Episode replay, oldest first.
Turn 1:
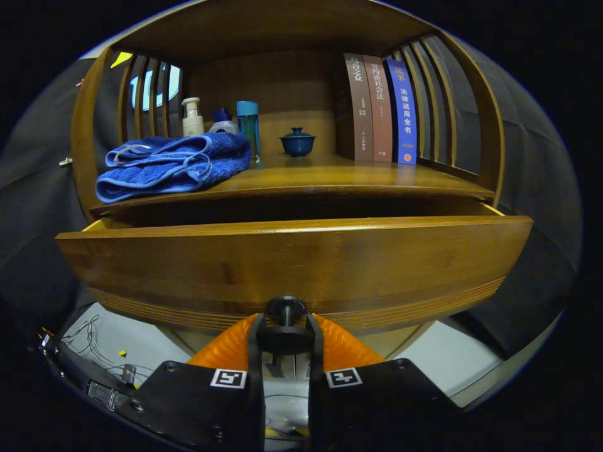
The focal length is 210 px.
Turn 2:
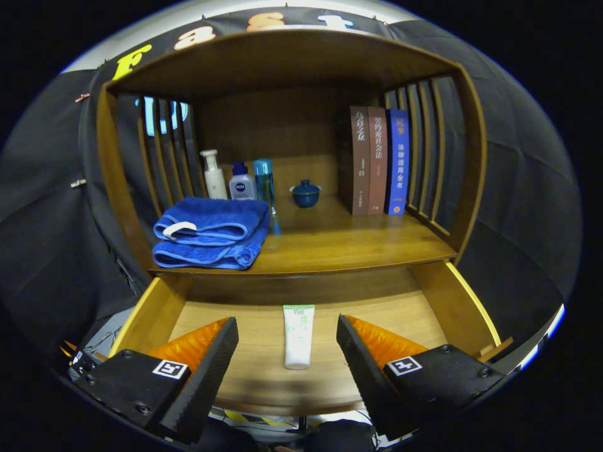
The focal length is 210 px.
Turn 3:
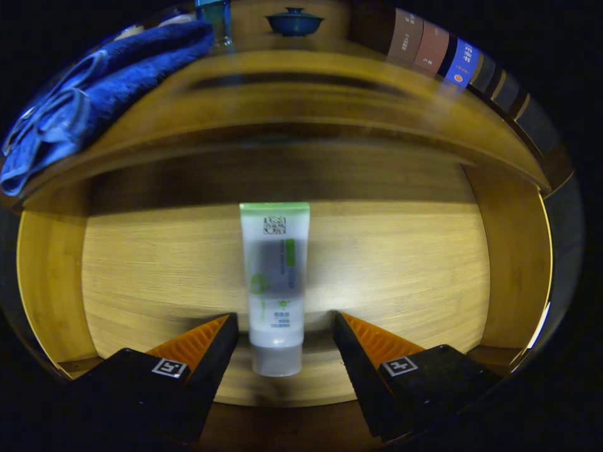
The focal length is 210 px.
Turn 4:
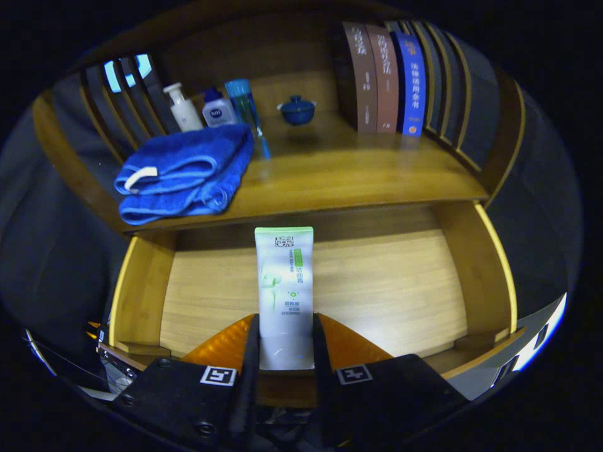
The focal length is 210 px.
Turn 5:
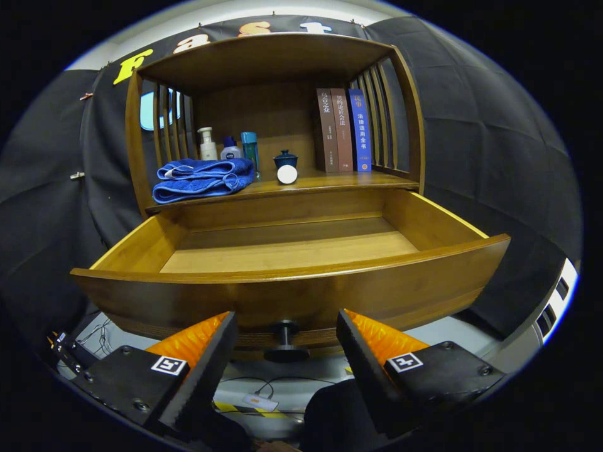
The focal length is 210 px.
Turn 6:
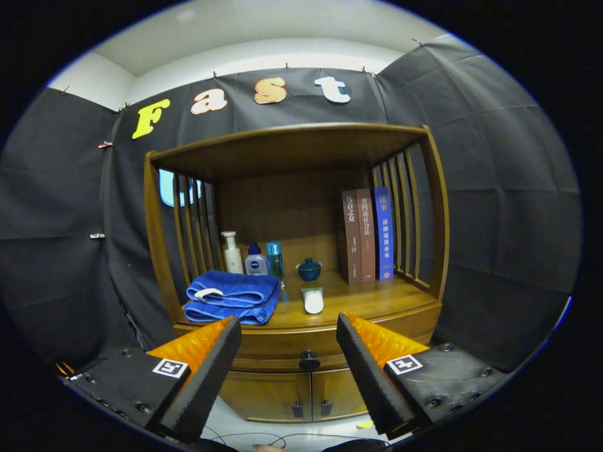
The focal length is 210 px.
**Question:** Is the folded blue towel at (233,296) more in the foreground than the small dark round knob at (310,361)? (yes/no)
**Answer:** no

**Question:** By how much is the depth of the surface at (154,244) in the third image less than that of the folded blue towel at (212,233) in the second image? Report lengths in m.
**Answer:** 0.142 m

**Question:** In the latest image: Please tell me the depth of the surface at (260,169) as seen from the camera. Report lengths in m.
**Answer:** 0.554 m

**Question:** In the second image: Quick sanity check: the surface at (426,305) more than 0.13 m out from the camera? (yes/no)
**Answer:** yes

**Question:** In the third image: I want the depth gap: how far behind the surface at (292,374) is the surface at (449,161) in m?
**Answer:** 0.092 m

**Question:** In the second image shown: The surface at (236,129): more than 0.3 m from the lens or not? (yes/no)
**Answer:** yes

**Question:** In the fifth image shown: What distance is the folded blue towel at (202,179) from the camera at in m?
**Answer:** 0.330 m

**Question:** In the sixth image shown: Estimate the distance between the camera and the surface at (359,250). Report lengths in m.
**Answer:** 0.500 m

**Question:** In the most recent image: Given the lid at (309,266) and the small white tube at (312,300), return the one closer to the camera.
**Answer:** the small white tube

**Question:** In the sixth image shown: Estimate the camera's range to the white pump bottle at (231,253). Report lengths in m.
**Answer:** 0.538 m

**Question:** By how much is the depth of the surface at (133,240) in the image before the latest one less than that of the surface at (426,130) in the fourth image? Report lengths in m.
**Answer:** 0.045 m

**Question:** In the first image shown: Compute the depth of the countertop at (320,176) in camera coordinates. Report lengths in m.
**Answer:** 0.210 m

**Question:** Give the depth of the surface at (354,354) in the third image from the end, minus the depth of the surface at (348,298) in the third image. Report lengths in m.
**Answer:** -0.072 m

